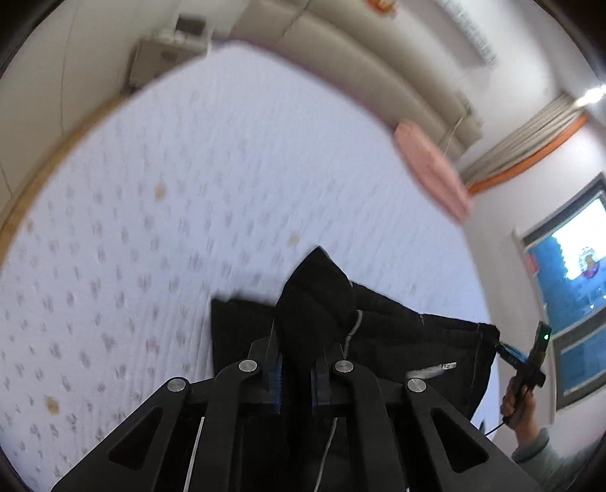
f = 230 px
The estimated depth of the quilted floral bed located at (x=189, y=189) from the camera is 32 cm.
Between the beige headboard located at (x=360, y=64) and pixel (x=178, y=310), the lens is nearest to pixel (x=178, y=310).
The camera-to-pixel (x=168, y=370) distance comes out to 20 cm.
